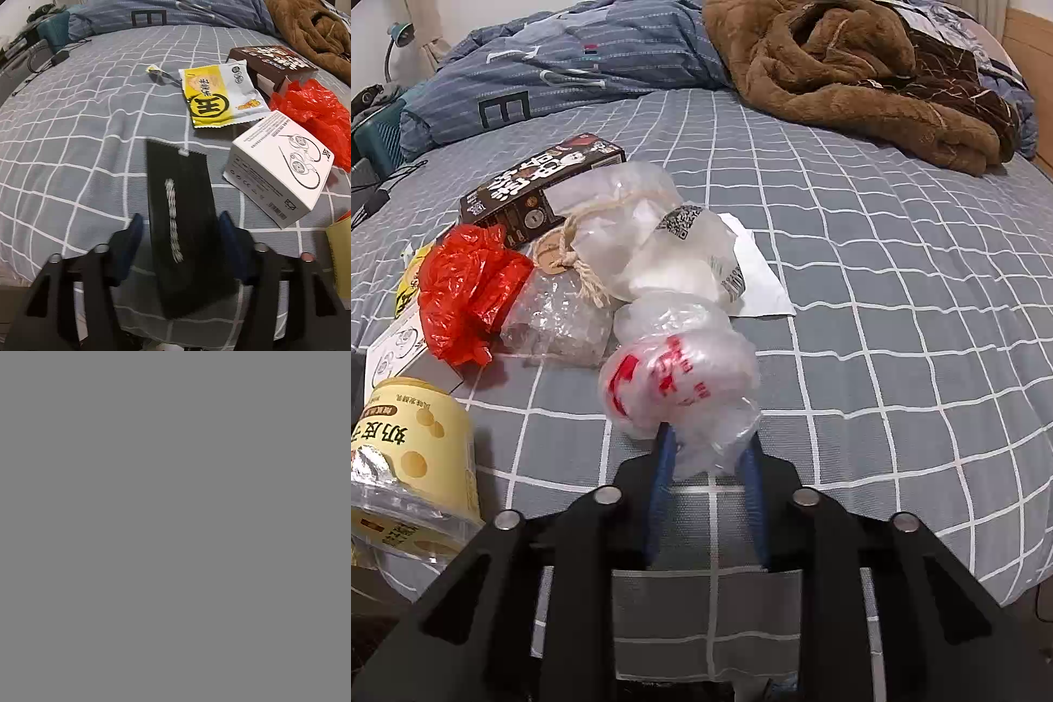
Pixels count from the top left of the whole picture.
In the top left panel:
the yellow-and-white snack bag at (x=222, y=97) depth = 15.6 cm.
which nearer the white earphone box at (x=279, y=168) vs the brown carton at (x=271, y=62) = The white earphone box.
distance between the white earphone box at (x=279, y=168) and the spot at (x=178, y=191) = 7.1 cm.
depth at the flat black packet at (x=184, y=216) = 10.9 cm.
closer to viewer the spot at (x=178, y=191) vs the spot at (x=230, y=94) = The spot at (x=178, y=191).
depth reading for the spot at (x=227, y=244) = 9.1 cm.
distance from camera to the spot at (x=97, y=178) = 13.2 cm.
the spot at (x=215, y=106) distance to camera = 15.3 cm.
